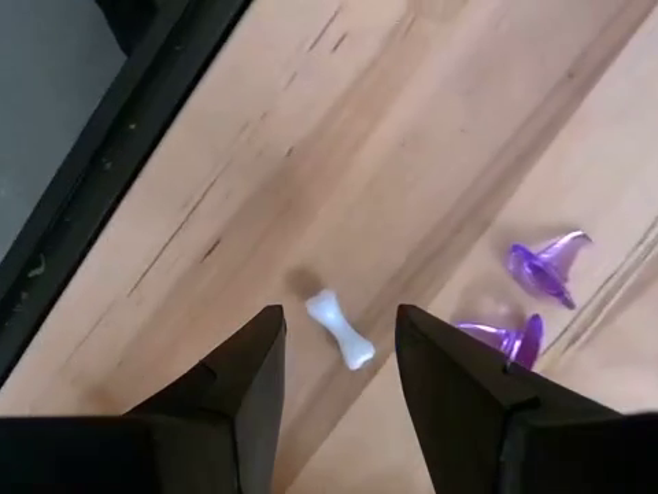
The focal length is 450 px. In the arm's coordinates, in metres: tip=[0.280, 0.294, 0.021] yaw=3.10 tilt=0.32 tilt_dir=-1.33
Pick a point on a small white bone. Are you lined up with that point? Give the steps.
Small white bone: at (325, 310)
Where the gripper would land: (347, 304)
Offset right in the picture: about -0.006 m
Offset up in the picture: about -0.002 m
Picture right, in the arm's axes = (cos(yaw), sin(yaw)) = (cos(3.10), sin(3.10)) = (-0.999, 0.042)
Picture up, in the arm's axes = (-sin(yaw), cos(yaw)) = (-0.042, -0.999)
Move = offset right * picture right + offset up * picture up = -0.006 * (-0.999, 0.042) + (-0.002) * (-0.042, -0.999) = (0.006, 0.002) m
Goal = tip + move = (0.280, 0.294) + (0.006, 0.002) = (0.286, 0.296) m
Length of the move = sqrt(0.006^2 + 0.002^2) = 0.006 m
Lined up (within 0.02 m)? 0.006 < 0.02, so yes
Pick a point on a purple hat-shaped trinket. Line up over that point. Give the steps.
Purple hat-shaped trinket: at (538, 268)
Where the gripper would land: (347, 304)
Offset right in the picture: about 0.056 m
Offset up in the picture: about 0.011 m
Picture right, in the arm's axes = (cos(yaw), sin(yaw)) = (cos(3.10), sin(3.10)) = (-0.999, 0.042)
Picture up, in the arm's axes = (-sin(yaw), cos(yaw)) = (-0.042, -0.999)
Move = offset right * picture right + offset up * picture up = 0.056 * (-0.999, 0.042) + 0.011 * (-0.042, -0.999) = (-0.056, -0.009) m
Goal = tip + move = (0.280, 0.294) + (-0.056, -0.009) = (0.224, 0.285) m
Length of the move = sqrt((-0.056)^2 + (-0.009)^2) = 0.057 m
Lined up already (within 0.02 m)? 0.057 >= 0.02, so no
